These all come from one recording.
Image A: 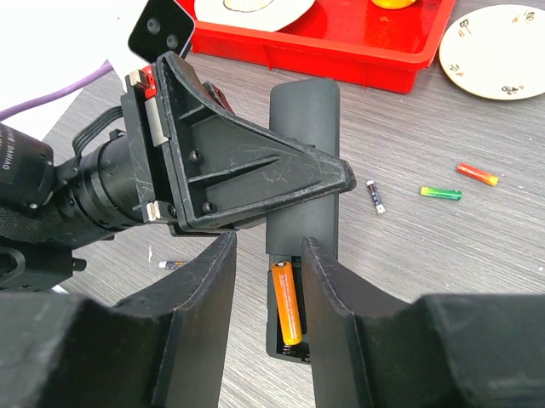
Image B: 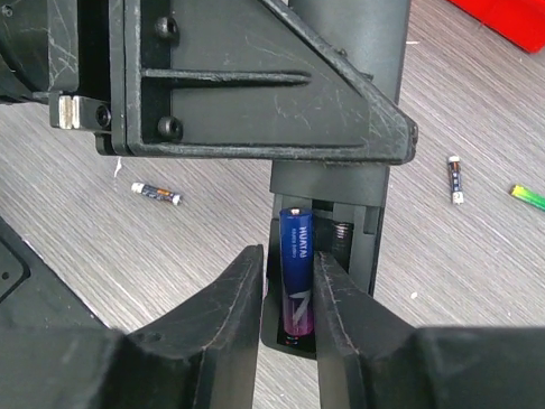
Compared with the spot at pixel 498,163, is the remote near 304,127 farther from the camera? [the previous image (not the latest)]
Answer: nope
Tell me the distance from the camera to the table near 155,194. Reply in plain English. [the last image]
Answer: 0.377 m or so.
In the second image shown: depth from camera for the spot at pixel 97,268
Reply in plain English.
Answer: About 0.372 m.
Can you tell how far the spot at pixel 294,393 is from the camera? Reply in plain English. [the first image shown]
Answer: The depth is 0.343 m.
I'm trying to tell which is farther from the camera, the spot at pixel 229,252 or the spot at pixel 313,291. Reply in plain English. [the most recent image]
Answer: The farther one is the spot at pixel 229,252.
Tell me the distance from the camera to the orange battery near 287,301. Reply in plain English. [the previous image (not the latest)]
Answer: It's 0.169 m away.
